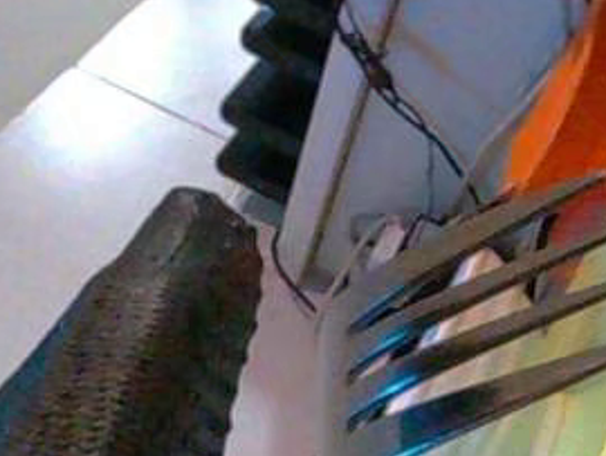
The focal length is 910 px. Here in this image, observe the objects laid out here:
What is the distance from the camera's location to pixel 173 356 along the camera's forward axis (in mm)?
75

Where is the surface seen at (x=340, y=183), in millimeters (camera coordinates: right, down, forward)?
(38, -46, 893)

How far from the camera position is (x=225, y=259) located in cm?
9.0

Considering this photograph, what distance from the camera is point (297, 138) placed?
0.920 metres

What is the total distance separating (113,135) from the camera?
43.47 inches

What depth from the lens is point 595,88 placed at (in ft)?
1.442

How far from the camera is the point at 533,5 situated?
2.069 ft

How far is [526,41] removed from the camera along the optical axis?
0.661m

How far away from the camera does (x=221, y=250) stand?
3.54 inches

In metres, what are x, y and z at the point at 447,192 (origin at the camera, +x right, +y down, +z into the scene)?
(0.135, -0.034, 0.824)

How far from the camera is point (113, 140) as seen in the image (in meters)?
1.100
